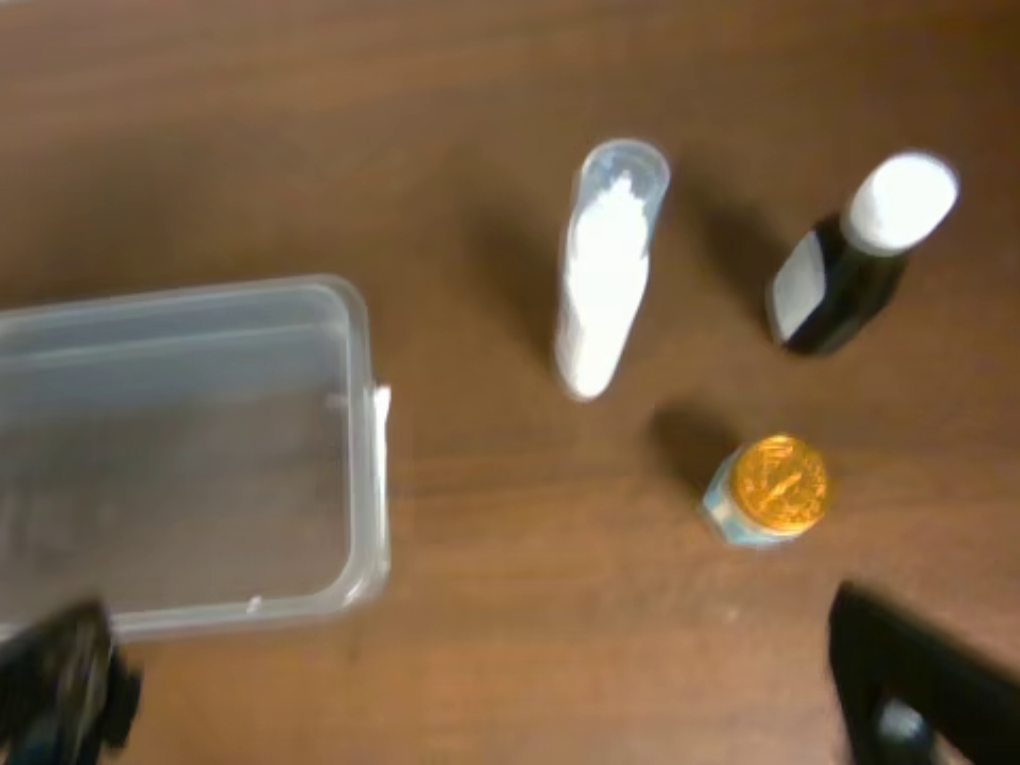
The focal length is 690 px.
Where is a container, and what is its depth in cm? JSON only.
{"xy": [770, 491], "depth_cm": 28.1}
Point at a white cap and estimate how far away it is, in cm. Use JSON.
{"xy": [906, 194], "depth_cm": 25.4}
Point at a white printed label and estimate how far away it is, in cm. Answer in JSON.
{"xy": [797, 285], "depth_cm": 32.1}
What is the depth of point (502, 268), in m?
0.390
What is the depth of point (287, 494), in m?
0.356
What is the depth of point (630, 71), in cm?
43.2
